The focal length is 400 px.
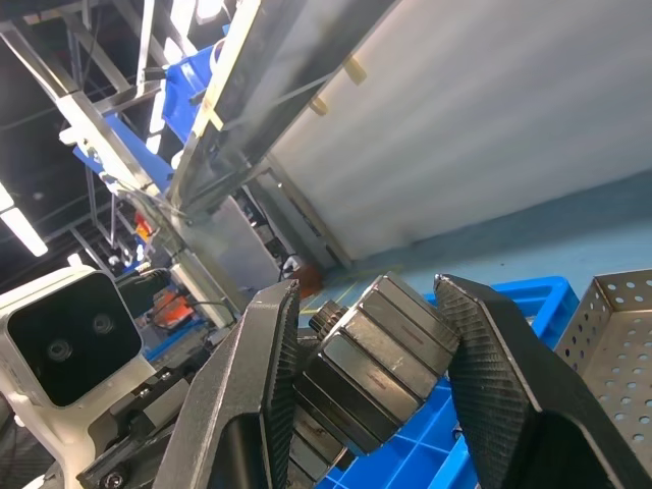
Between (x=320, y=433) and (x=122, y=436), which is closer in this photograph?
(x=320, y=433)

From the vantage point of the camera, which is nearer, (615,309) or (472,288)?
(472,288)

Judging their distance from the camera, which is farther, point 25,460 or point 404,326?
point 25,460

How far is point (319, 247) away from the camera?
123.1 centimetres

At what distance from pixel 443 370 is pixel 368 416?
0.74 inches

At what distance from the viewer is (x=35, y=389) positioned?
0.453 feet

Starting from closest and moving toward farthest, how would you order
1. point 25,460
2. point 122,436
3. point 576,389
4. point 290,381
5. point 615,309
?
point 576,389 → point 290,381 → point 122,436 → point 25,460 → point 615,309

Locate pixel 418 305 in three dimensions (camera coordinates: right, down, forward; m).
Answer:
(0.022, 0.014, 0.092)

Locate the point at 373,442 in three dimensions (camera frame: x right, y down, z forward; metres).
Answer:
(0.011, 0.042, 0.085)

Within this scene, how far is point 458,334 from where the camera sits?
0.295ft

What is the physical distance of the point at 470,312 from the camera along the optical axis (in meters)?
0.086

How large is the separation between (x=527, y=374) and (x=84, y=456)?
16.1 centimetres

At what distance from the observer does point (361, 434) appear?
0.281 ft

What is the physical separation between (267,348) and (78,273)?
0.408 ft

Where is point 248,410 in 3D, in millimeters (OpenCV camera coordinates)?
(-11, 25, 61)

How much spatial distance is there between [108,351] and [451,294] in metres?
0.134

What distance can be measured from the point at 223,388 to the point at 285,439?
21mm

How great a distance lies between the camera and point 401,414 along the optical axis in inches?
3.28

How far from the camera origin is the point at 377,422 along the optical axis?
8.4cm

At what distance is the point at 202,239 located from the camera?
100.6 centimetres

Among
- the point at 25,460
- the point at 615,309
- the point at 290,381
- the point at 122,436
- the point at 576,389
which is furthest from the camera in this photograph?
the point at 615,309

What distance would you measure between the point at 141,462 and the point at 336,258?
3.496 feet

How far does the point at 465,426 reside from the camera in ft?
0.287
